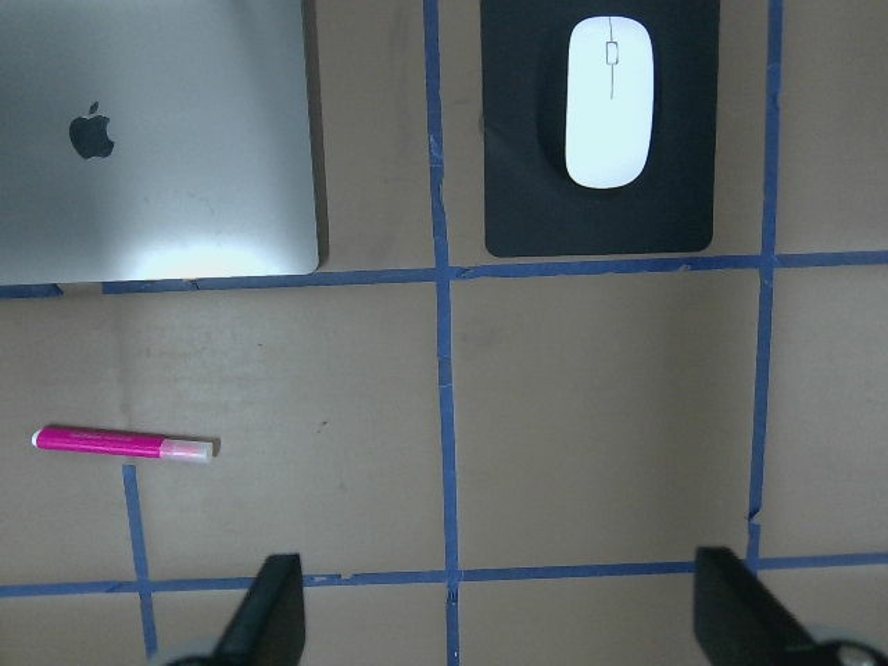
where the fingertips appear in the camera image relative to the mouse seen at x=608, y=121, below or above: below
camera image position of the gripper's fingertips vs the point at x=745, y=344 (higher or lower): lower
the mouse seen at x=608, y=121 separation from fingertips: 355 mm
